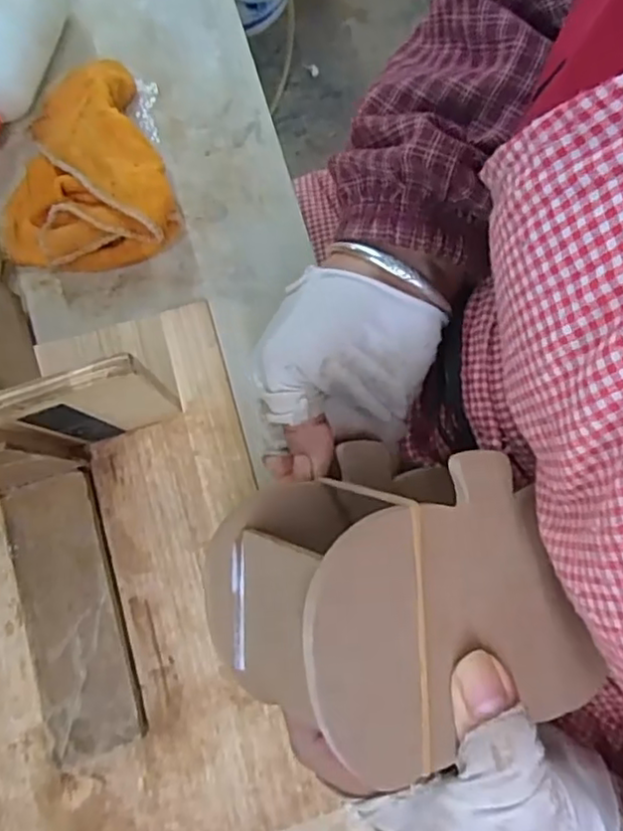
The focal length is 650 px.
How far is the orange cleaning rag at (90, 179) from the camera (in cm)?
36.6
